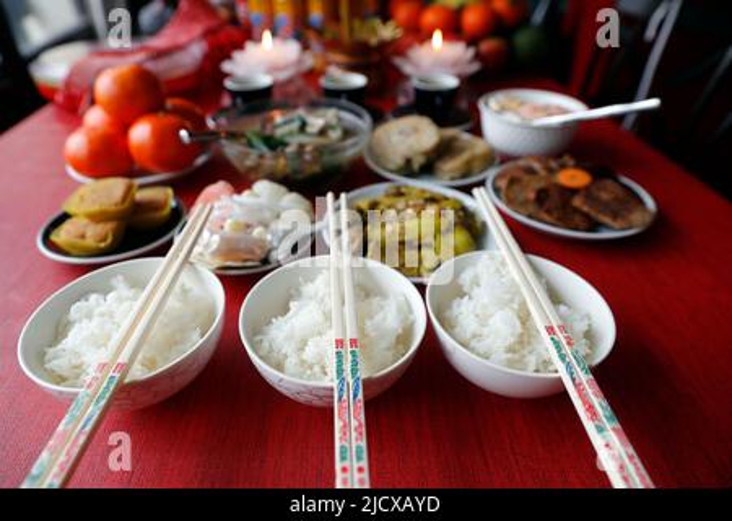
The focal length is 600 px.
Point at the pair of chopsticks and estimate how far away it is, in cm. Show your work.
Location: (571, 363)
Edges: (480, 188), (636, 487)
Apparent size = √((636 − 480)² + (487 − 188)²) = 337 px
Actual size ≈ 16.7 cm
Depth = focal length × actual size / apparent size = 600 × 16.7 / 337 = 29.7 cm
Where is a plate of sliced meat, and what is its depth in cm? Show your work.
Location: (571, 199)
Edges: (487, 181), (656, 214)
Apparent size = √((656 − 487)² + (214 − 181)²) = 172 px
Actual size ≈ 14.2 cm
Depth = focal length × actual size / apparent size = 600 × 14.2 / 172 = 49.5 cm
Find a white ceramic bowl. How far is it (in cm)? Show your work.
Location: (134, 388)
Edges: (18, 339), (222, 329)
Apparent size = √((222 − 18)² + (339 − 329)²) = 204 px
Actual size ≈ 11.2 cm
Depth = focal length × actual size / apparent size = 600 × 11.2 / 204 = 32.9 cm
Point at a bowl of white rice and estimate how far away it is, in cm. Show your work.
Location: (103, 316)
Edges: (18, 349), (223, 315)
Apparent size = √((223 − 18)² + (349 − 315)²) = 208 px
Actual size ≈ 11.9 cm
Depth = focal length × actual size / apparent size = 600 × 11.9 / 208 = 34.3 cm
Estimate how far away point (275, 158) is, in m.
0.510
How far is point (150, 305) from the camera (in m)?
0.344
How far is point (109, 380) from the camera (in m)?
0.297
